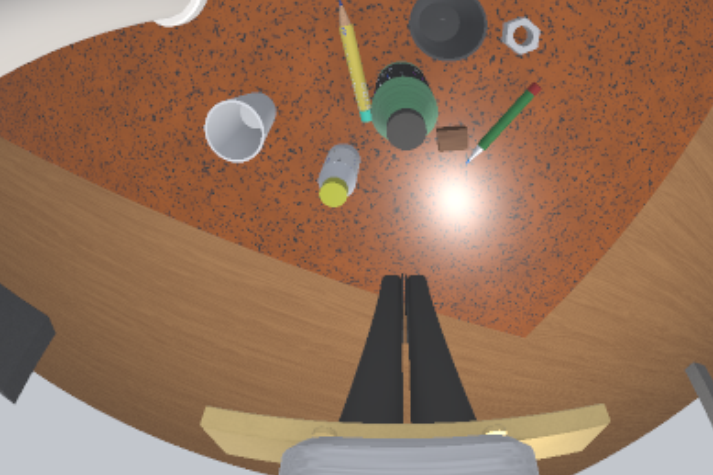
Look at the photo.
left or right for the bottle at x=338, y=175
left

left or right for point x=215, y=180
left

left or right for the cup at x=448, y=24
right

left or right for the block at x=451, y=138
right

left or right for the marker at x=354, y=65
left

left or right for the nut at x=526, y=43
right

